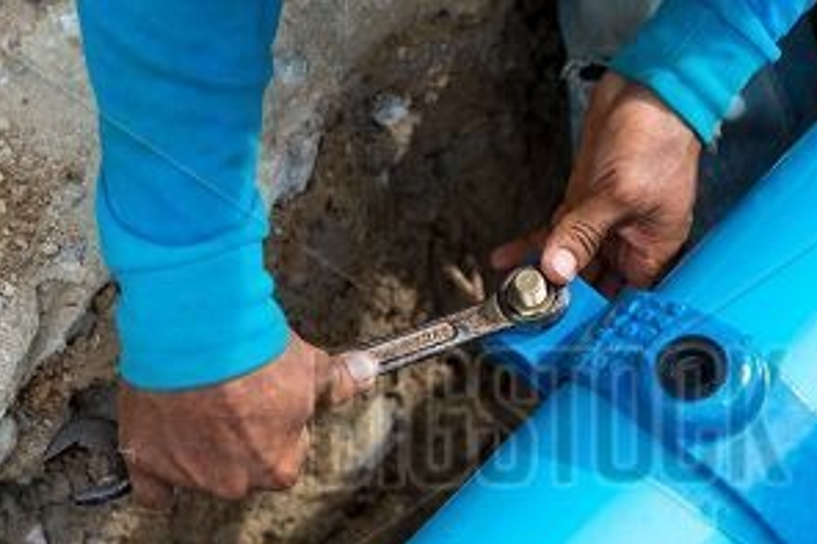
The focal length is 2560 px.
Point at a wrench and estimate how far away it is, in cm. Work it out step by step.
Location: (387, 352)
Edge pixels: (45, 462), (564, 291)
Size in pixels = sqrt((564 - 45)^2 + (462 - 291)^2) = 546 px
Real size ≈ 26.6 cm
Depth = focal length * real size / size in pixels = 2560 * 26.6 / 546 = 124.7 cm
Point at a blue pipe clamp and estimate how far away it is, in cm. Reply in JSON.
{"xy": [763, 465], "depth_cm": 117.2}
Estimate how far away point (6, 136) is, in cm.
125.7
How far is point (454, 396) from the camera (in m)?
1.532
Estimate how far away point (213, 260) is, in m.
1.177
